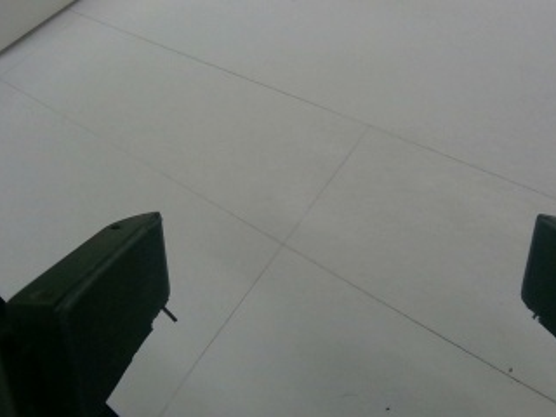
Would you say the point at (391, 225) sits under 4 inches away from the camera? No
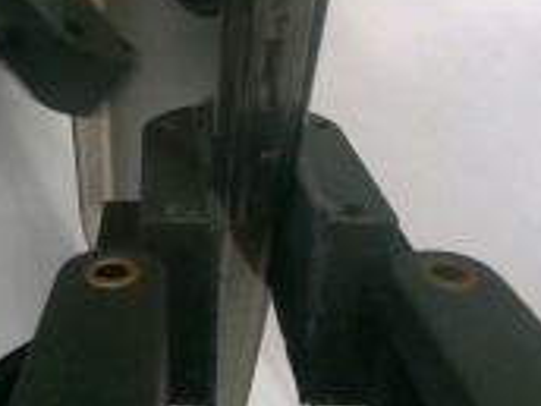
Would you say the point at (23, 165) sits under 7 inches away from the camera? No
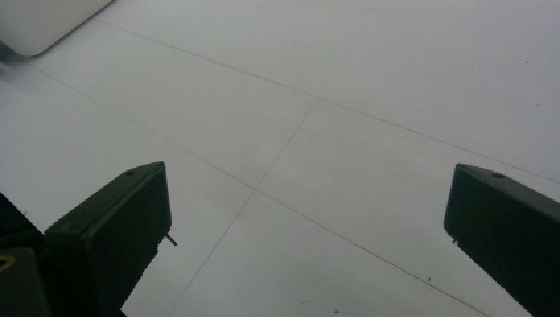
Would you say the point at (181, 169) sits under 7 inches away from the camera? No
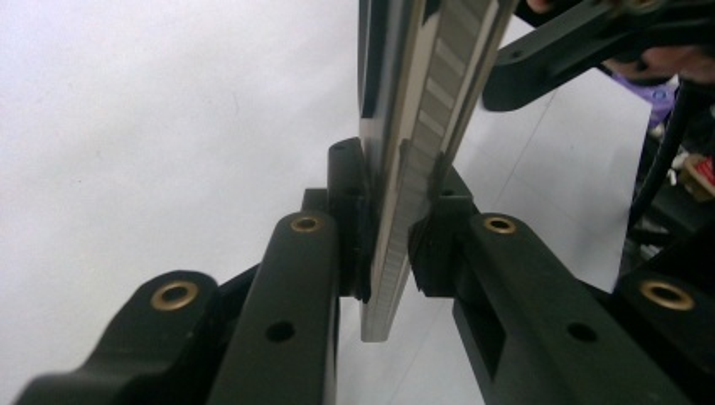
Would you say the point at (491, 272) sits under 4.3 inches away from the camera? Yes
